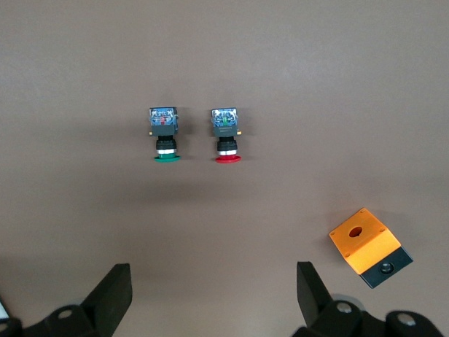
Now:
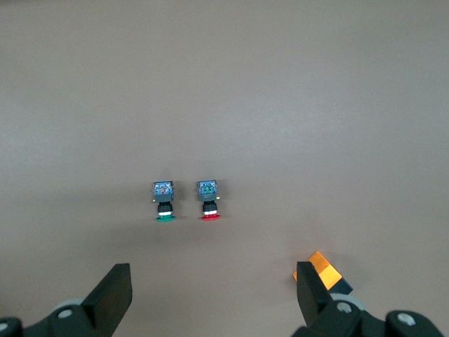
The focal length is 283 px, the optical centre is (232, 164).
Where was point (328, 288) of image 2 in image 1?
[381, 258]
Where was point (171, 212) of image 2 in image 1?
[175, 150]
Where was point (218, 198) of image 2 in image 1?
[239, 133]
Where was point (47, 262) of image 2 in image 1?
[19, 208]
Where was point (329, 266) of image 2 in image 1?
[385, 230]
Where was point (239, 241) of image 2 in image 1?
[264, 190]
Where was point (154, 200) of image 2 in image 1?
[150, 132]
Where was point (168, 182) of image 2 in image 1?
[170, 109]
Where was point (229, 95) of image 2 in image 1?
out of view
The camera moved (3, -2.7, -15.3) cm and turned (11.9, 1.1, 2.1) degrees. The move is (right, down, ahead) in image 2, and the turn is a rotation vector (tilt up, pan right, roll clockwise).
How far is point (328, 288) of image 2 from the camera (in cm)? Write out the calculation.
Match in image 1: (381, 258)
Lens distortion: small
Without the rotation = (381, 258) rotated by (-11.9, -1.1, -2.1) degrees = (393, 322)
Shift in x = 393 - 328 = 65 px
Pixels from centre = 393 - 232 = 161 px
Depth = (focal length × move right - pixels from centre × move ahead) / shift = (283 × 3 - 161 × (-15.3)) / 65 = (849 - (-2463.3)) / 65 = 3312.3 / 65 = 51.0 cm
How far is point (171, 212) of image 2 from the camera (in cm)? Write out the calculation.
Match in image 1: (175, 150)
Lens distortion: small
Without the rotation = (175, 150) rotated by (-11.9, -1.1, -2.1) degrees = (169, 211)
Shift in x = 169 - 171 = -2 px, too small to triangulate
Estimated depth ≈ 55.6 cm
